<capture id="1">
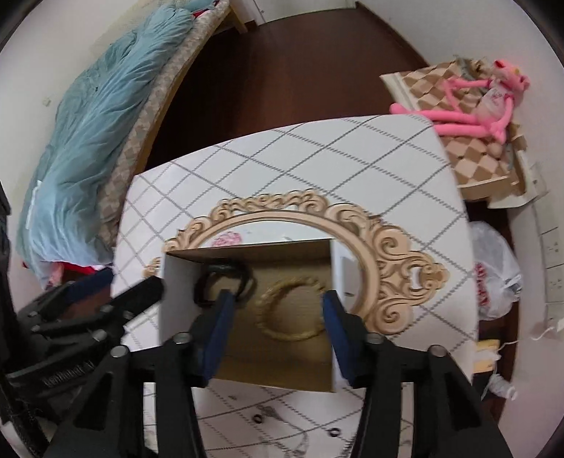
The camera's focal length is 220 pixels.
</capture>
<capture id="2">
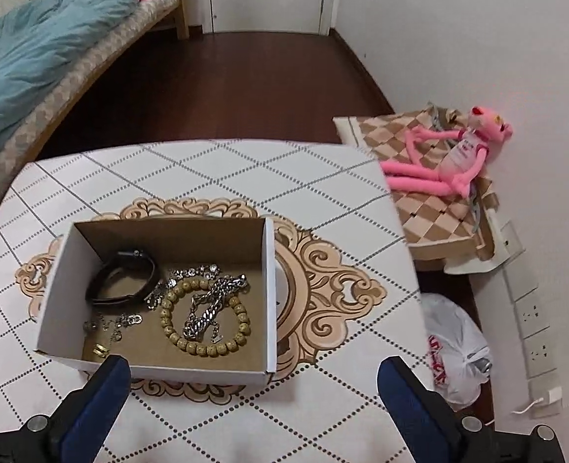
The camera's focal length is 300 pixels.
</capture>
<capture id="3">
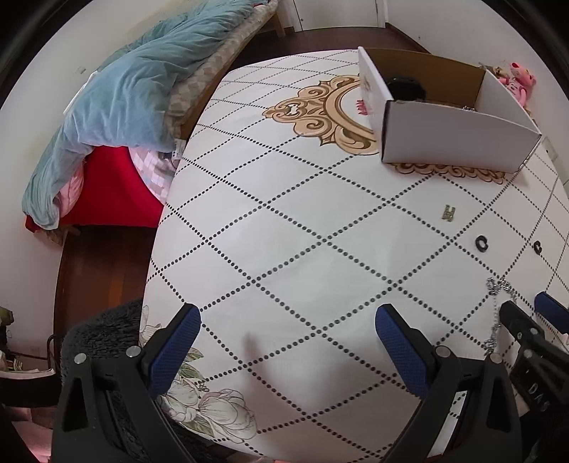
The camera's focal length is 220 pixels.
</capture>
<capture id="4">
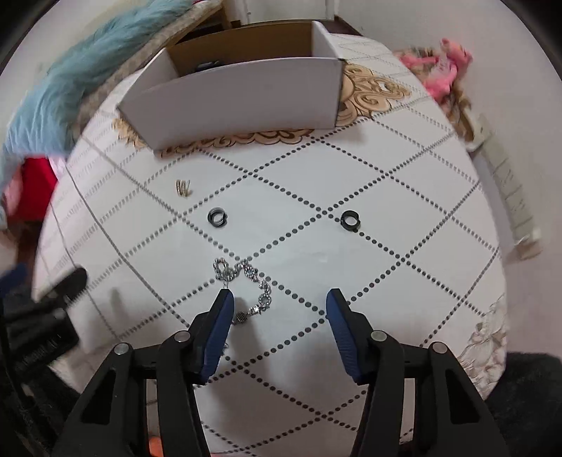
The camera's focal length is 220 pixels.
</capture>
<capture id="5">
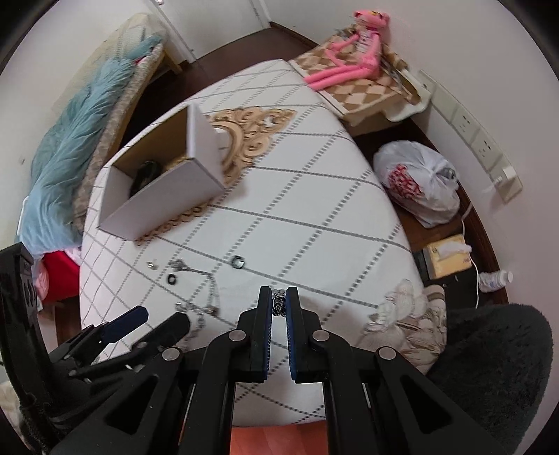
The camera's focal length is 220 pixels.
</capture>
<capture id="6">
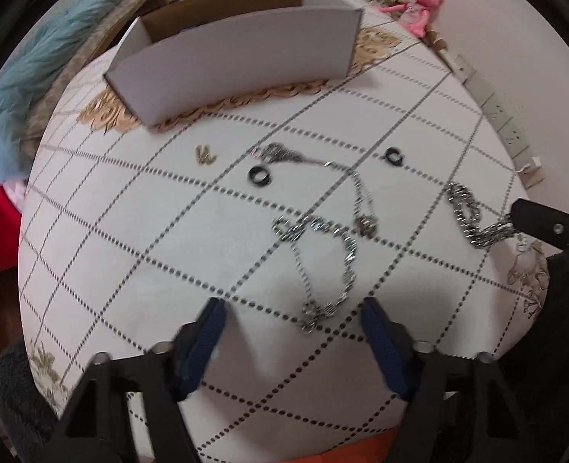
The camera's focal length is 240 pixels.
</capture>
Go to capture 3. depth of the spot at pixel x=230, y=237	18.8 cm
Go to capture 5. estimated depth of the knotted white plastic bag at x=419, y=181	43.1 cm
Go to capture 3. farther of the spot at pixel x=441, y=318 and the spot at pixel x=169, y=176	the spot at pixel x=169, y=176
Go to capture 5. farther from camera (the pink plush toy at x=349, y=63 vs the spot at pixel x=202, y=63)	the spot at pixel x=202, y=63
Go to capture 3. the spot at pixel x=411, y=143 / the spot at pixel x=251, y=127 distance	18.1 cm
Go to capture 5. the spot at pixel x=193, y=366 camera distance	6.4 cm
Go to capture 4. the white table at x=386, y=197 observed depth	14.5 cm
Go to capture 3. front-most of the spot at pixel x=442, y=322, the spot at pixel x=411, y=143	the spot at pixel x=442, y=322
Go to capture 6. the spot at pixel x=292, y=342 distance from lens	11.7 cm
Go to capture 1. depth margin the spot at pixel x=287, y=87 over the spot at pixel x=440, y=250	78.5 cm
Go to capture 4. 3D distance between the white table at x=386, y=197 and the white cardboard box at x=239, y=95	13.3 cm
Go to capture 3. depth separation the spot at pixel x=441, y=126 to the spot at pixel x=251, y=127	11.7 cm
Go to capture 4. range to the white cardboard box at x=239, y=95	13.3 cm
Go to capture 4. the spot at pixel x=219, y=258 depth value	14.1 cm
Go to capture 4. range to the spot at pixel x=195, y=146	17.7 cm
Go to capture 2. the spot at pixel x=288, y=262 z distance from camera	29.9 cm
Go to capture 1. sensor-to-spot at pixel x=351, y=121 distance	27.5 cm
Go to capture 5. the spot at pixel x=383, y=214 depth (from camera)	18.6 cm
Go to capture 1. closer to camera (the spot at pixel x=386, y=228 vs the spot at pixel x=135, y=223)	the spot at pixel x=386, y=228
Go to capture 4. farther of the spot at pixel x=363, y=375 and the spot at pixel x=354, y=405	the spot at pixel x=354, y=405
